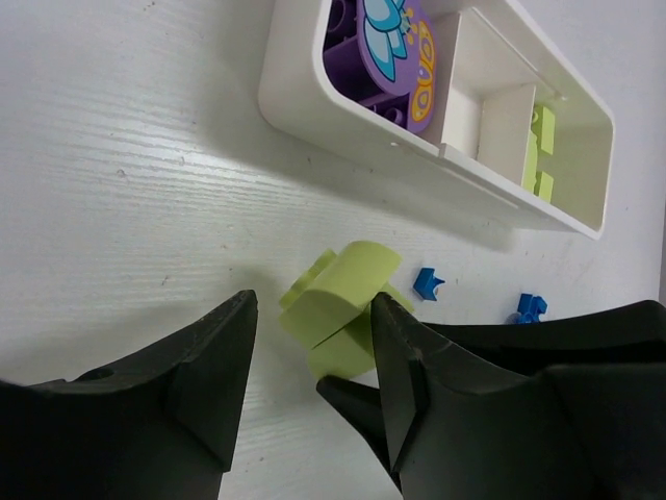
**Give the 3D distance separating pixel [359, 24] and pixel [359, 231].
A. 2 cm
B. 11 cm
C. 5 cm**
B

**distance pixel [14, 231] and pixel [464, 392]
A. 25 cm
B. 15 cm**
B

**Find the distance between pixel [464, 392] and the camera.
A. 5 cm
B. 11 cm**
A

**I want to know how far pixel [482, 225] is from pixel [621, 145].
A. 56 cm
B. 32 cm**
B

